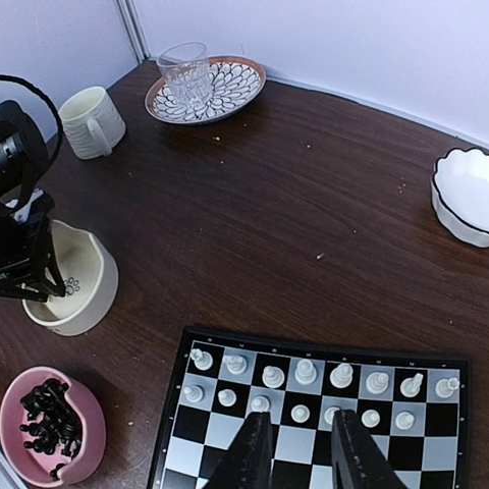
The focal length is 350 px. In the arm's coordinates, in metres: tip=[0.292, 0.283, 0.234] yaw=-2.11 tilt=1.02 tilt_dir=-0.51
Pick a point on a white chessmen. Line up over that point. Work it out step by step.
White chessmen: pixel (306, 371)
Going straight down, the gripper lands at: (314, 442)
Offset right in the image ≈ -0.006 m
Offset up in the image ≈ 0.063 m
Image right, in the arm's axes = (cos(yaw), sin(yaw)) = (cos(-2.11), sin(-2.11)) = (-0.513, -0.858)
Image up, in the arm's axes = (-sin(yaw), cos(yaw)) = (0.858, -0.513)
Move = offset right × image right + offset up × image up = -0.006 × (-0.513, -0.858) + 0.063 × (0.858, -0.513) = (0.057, -0.027) m
Target = tip + move = (0.292, 0.283) + (0.057, -0.027) = (0.349, 0.256) m
Length of the move = √(0.057² + (-0.027)²) = 0.063 m
Lined up to begin with (within 0.02 m)? 0.063 ≥ 0.02, so no
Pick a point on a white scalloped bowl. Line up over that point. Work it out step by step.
White scalloped bowl: pixel (482, 201)
Going straight down, the gripper lands at: (314, 442)
Offset right in the image ≈ 0.226 m
Offset up in the image ≈ 0.263 m
Image right, in the arm's axes = (cos(yaw), sin(yaw)) = (cos(-2.11), sin(-2.11)) = (-0.513, -0.858)
Image up, in the arm's axes = (-sin(yaw), cos(yaw)) = (0.858, -0.513)
Move = offset right × image right + offset up × image up = 0.226 × (-0.513, -0.858) + 0.263 × (0.858, -0.513) = (0.110, -0.329) m
Target = tip + move = (0.292, 0.283) + (0.110, -0.329) = (0.402, -0.046) m
Length of the move = √(0.110² + (-0.329)²) = 0.347 m
Lined up to begin with (within 0.02 m)? 0.347 ≥ 0.02, so no
